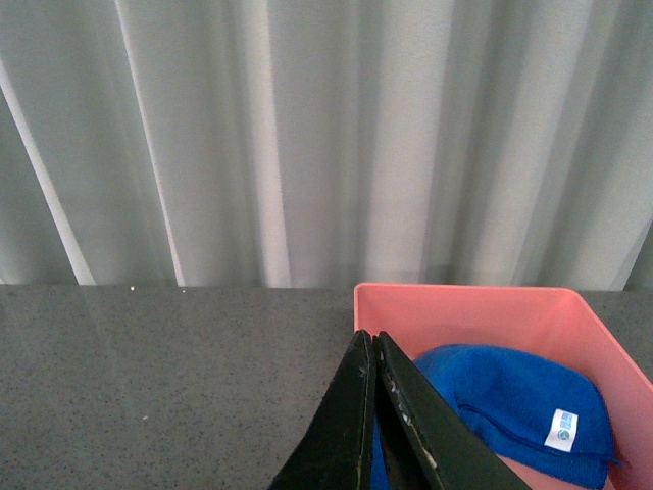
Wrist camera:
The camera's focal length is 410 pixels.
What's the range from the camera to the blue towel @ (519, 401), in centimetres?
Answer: It's about 37.9 cm away.
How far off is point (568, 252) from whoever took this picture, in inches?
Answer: Roughly 24.8 in.
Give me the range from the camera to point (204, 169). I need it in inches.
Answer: Its depth is about 22.2 in.
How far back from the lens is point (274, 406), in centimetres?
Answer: Point (274, 406) sits about 44.5 cm away.
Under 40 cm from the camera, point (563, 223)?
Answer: No
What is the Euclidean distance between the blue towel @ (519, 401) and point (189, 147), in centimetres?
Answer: My estimate is 48.7 cm.
